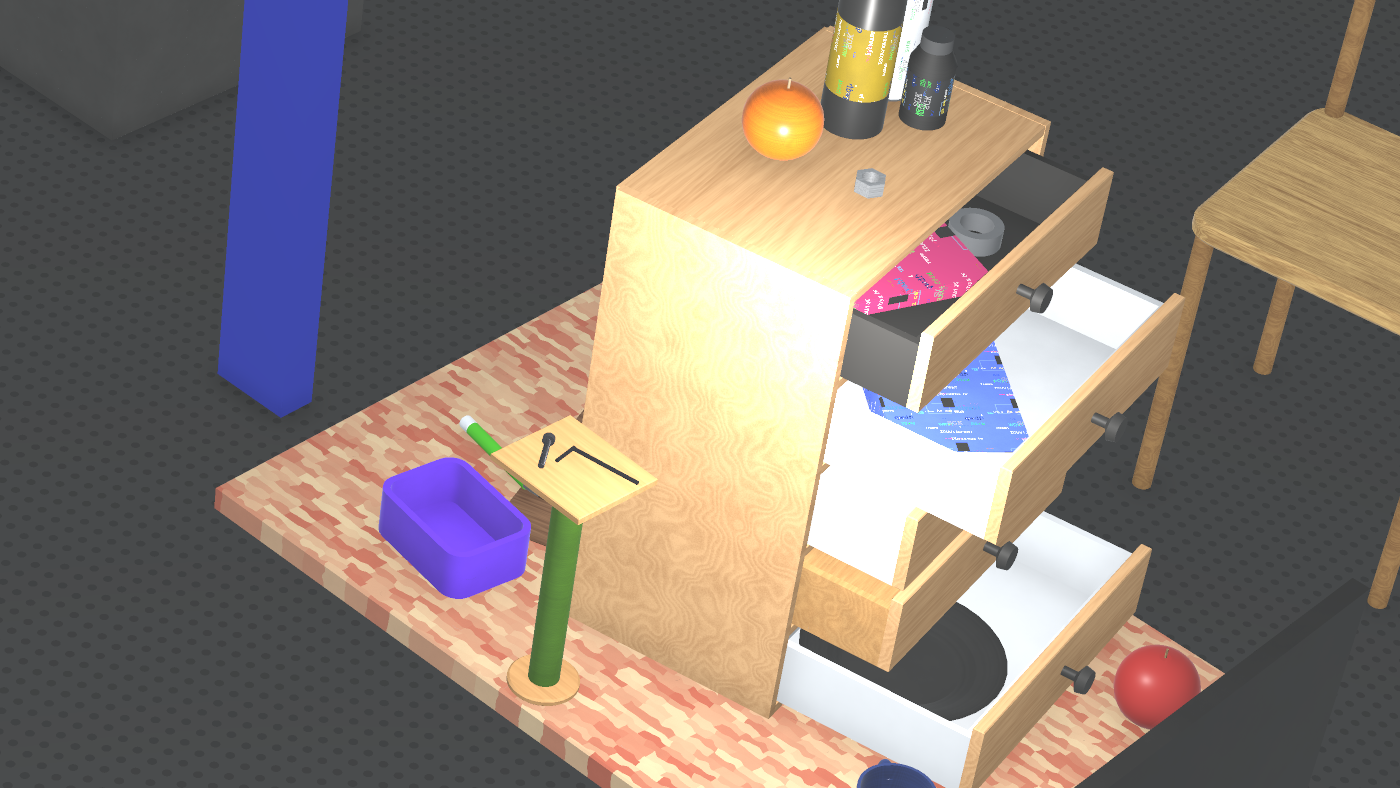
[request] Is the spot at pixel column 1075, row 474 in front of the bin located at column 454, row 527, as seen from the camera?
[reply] nope
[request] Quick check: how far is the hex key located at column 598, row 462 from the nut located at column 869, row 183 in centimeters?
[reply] 34
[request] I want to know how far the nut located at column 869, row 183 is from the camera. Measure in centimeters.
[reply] 332
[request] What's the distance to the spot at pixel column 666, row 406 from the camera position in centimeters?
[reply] 337
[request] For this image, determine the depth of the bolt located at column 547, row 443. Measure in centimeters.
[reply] 334
